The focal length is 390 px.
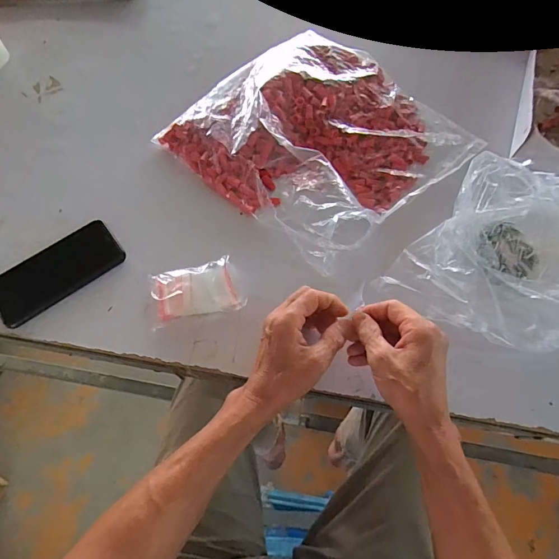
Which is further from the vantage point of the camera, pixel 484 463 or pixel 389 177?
pixel 484 463

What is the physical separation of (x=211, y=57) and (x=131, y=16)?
216mm

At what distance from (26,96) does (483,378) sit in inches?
34.54

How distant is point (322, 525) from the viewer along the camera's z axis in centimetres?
52.3

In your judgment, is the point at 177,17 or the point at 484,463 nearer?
the point at 177,17

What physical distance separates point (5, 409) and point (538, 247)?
1.464 metres

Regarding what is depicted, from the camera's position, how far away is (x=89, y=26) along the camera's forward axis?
741mm

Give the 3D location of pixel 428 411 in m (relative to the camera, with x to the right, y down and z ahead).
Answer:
(0.127, 0.112, 0.328)

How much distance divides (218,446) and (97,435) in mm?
989

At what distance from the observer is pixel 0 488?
1056 millimetres

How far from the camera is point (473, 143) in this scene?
0.564m

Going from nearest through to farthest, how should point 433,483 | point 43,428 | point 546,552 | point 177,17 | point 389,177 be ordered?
point 433,483 → point 389,177 → point 177,17 → point 546,552 → point 43,428

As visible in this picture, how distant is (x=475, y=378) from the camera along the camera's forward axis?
590 mm

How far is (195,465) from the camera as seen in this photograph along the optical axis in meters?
0.347

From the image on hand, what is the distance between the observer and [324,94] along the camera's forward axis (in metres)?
0.555

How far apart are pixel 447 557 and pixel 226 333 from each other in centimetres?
29.3

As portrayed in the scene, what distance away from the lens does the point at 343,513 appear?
0.510 m

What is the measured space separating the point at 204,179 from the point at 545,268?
17.92 inches

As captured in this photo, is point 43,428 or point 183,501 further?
point 43,428

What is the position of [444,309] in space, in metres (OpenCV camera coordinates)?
(0.189, 0.034, 0.443)

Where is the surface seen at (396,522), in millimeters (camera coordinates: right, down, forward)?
(139, 289, 459)

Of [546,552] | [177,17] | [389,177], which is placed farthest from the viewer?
[546,552]

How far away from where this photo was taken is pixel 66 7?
2.452 feet
